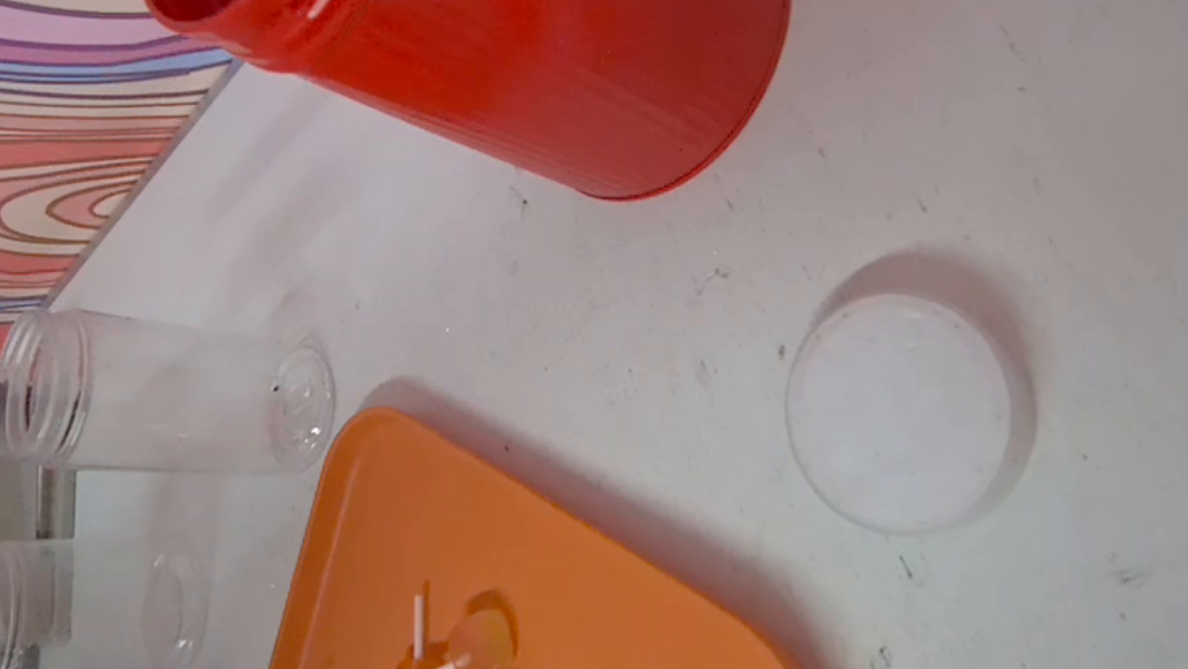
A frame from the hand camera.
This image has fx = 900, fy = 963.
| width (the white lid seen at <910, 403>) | 53 mm |
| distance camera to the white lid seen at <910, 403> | 217 mm |
